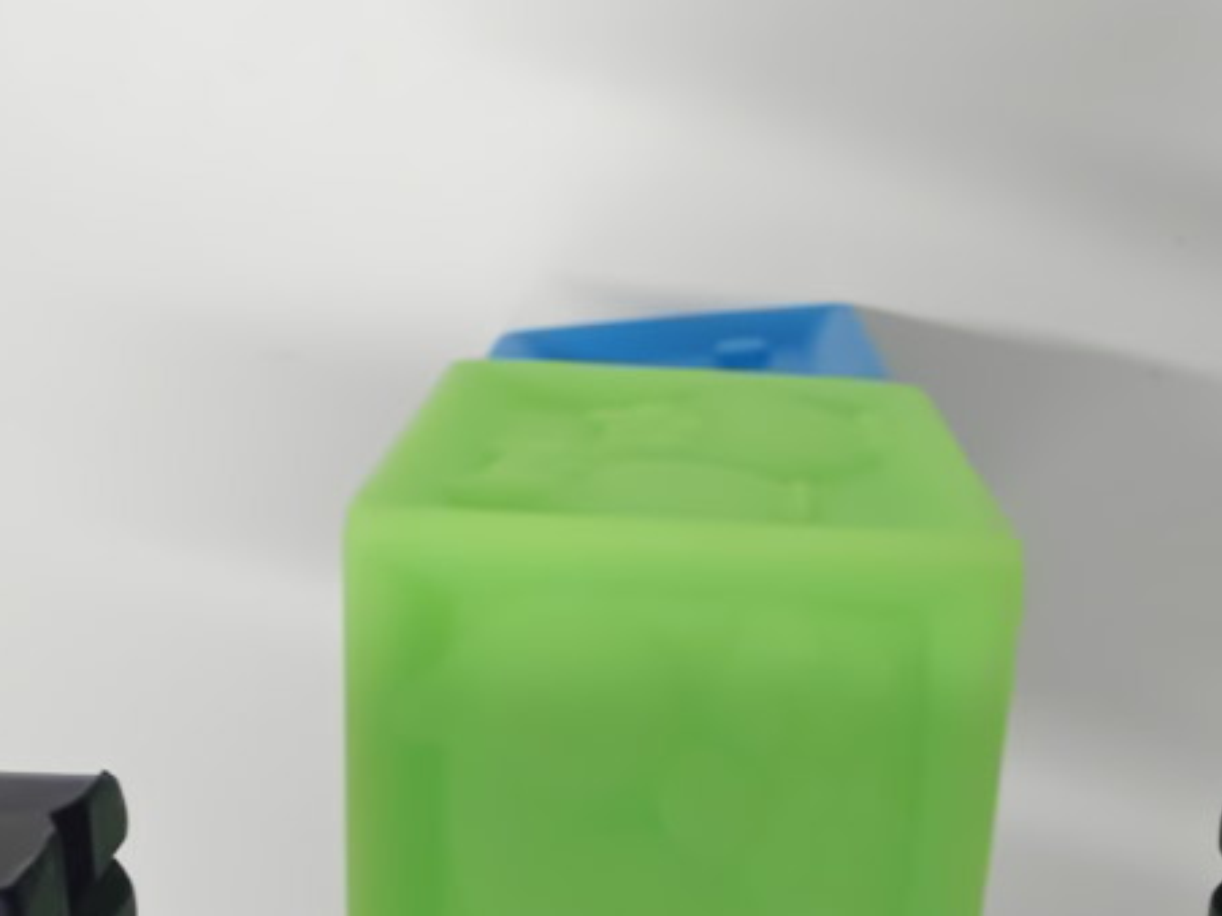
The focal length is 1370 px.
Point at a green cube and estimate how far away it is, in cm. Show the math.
Location: (684, 621)
Edges: (348, 724), (1001, 742)
Apparent size = √((1001 − 348)² + (742 − 724)²) = 653 px
Real size ≈ 5.2 cm
Depth = focal length × real size ÷ apparent size = 1370 × 5.2 ÷ 653 = 10.9 cm
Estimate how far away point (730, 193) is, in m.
0.202
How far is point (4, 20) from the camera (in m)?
0.195
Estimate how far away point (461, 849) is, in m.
0.111
